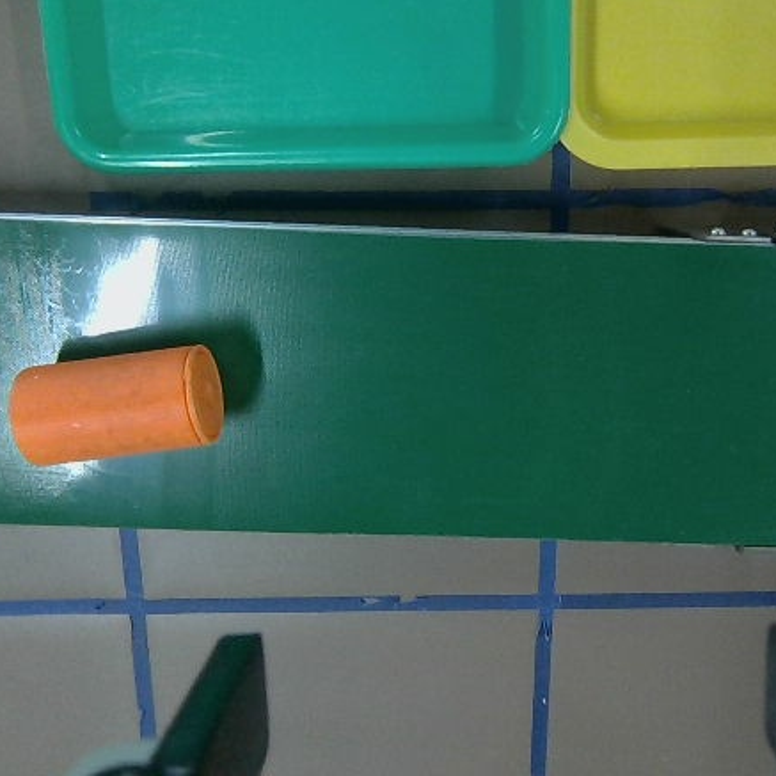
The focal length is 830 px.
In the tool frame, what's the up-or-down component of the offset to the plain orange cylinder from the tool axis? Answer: 1.3 cm up
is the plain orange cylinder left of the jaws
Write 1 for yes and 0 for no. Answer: 1
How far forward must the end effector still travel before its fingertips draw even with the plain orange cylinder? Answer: 20.0 cm
